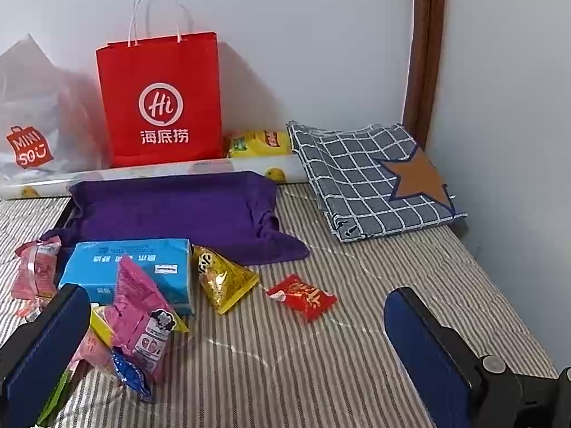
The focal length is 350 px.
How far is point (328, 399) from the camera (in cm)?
28.7
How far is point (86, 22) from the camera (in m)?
0.610
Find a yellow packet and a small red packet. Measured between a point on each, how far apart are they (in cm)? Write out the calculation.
Yellow packet: pixel (224, 282), depth ≈ 40.0 cm
Small red packet: pixel (301, 297), depth ≈ 37.9 cm
Difference across the image ≈ 9.0 cm
Depth difference = 40.0 − 37.9 = 2.1 cm
Straight-line distance = √(difference across the image² + depth difference²) = √(9.0² + 2.1²) = 9.2 cm
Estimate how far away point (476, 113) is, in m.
0.539
